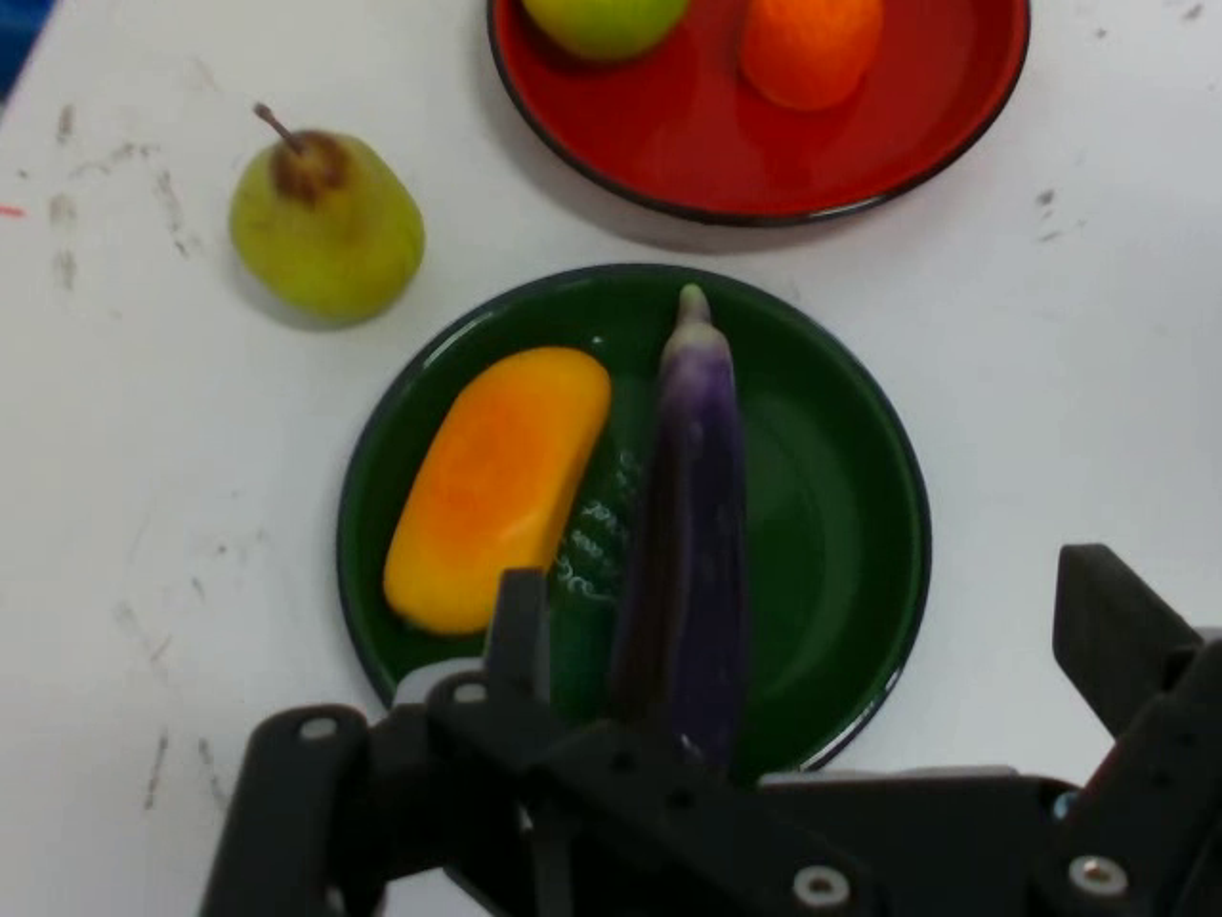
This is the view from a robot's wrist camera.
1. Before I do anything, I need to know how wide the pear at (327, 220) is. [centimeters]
About 7.7 centimeters
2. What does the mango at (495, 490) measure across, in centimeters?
About 5.7 centimeters
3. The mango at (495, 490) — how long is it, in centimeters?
About 11.8 centimeters
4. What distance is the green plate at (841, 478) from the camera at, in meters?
About 0.459 meters
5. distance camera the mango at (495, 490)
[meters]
About 0.420 meters
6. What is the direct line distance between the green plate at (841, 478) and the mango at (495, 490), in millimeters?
About 139 millimeters
